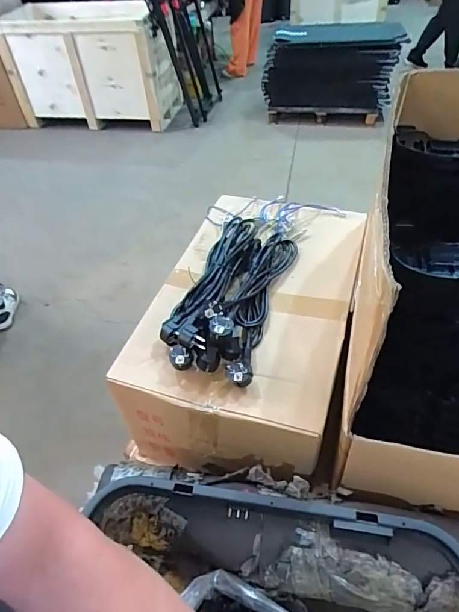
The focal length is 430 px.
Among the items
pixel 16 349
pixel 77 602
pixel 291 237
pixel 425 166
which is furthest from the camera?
pixel 16 349

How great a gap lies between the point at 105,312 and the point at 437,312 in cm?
176.2

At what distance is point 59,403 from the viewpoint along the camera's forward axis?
187.8cm

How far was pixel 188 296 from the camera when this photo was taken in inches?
29.65

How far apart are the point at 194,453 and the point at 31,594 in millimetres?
393

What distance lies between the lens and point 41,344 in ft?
6.720

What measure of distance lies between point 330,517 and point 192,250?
0.544m

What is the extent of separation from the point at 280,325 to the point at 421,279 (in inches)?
9.22

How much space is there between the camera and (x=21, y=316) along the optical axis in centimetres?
215.3

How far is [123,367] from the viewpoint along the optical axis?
67.0cm

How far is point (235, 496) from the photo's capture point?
1.810 ft

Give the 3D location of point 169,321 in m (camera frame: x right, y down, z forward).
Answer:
(-0.097, 0.026, 0.691)

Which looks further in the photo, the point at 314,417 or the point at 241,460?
the point at 241,460

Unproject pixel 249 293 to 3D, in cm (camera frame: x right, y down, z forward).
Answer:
(3.4, -2.1, 73.9)

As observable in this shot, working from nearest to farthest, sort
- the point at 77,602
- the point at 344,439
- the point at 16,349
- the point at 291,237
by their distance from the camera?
the point at 77,602
the point at 344,439
the point at 291,237
the point at 16,349

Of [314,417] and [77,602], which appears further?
[314,417]

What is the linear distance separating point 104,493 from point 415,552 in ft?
1.323

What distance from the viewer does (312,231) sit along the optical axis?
0.890 meters

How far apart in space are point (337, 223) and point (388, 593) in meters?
0.649

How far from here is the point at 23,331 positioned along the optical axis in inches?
81.97

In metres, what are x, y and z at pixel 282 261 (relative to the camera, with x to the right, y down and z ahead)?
(0.104, -0.089, 0.844)

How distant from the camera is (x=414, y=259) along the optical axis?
641mm

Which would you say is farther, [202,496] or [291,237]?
[291,237]
